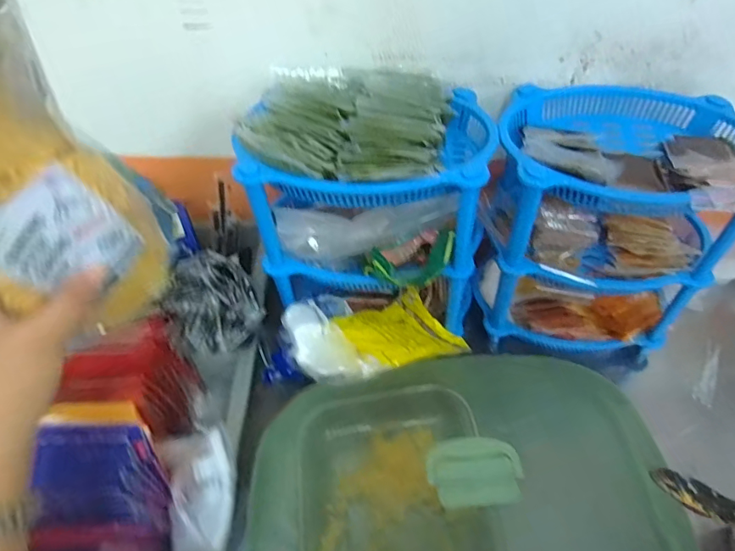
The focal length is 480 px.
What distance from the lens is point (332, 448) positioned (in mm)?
602

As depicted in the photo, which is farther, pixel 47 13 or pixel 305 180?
pixel 47 13

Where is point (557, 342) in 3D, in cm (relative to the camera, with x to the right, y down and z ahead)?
(27.6, 9.8, 67.5)

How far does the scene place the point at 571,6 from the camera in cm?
52.9

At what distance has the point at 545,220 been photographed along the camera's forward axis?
607 millimetres

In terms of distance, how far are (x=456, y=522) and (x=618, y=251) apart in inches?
15.54

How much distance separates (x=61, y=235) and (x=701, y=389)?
76.1 centimetres

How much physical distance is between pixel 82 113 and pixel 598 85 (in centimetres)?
67.1

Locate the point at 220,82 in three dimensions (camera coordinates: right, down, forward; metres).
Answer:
(-0.185, -0.247, 0.636)

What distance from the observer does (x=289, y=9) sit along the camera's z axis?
1.825 ft

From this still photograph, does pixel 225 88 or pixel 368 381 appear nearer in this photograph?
pixel 368 381

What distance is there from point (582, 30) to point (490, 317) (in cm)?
38.7

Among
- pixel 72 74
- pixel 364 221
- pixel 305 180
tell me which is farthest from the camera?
pixel 72 74

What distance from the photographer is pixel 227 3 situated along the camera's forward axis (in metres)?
0.560

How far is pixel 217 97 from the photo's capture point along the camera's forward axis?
651 millimetres

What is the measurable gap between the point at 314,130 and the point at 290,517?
0.419 meters

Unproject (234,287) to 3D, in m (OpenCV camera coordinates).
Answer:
(-0.156, 0.015, 0.590)

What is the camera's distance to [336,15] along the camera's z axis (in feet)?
1.828

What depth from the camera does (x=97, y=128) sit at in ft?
2.259

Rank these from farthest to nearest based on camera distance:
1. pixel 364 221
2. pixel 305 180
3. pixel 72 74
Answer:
pixel 72 74 → pixel 364 221 → pixel 305 180

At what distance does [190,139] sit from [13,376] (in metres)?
0.487

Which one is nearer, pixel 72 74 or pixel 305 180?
pixel 305 180

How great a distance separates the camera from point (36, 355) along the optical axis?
29.0cm
